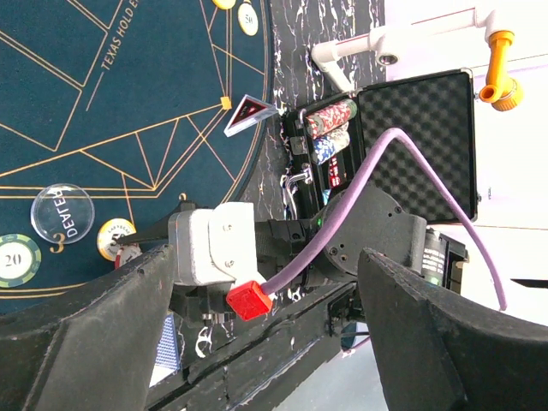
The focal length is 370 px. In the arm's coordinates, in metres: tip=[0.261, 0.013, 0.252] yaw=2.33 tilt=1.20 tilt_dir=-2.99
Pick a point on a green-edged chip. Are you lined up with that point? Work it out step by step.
Green-edged chip: pixel (10, 260)
Spot straight below the gripper: (15, 230)
Gap right in the picture: about -0.004 m
Gap up in the picture: about -0.023 m
Picture right, in the arm's axes = (cos(yaw), sin(yaw)) = (cos(2.33), sin(2.33)) = (-0.688, 0.725)
Picture up, in the arm's axes = (-sin(yaw), cos(yaw)) = (-0.725, -0.688)
Move = gap right * picture right + gap up * picture up = -0.004 * (-0.688, 0.725) + (-0.023) * (-0.725, -0.688) = (0.019, 0.013) m
Goal = tip + move = (0.261, 0.013) + (0.019, 0.013) = (0.280, 0.026) m
Length of the move = sqrt(0.019^2 + 0.013^2) = 0.023 m
Lined up (within 0.02 m)? 0.023 >= 0.02, so no
